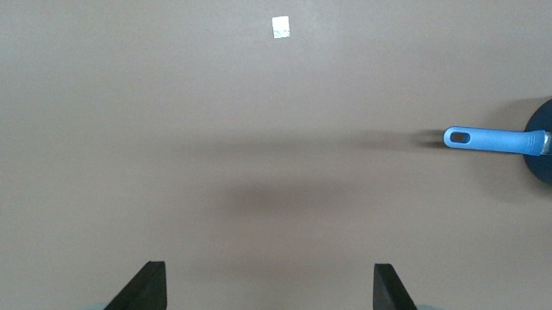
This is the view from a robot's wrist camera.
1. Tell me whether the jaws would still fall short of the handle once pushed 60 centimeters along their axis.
No.
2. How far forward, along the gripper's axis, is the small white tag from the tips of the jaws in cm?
Estimated 39.9 centimeters.
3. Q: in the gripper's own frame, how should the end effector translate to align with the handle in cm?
Needs 28.8 centimeters right and 3.0 centimeters up to point at the handle.
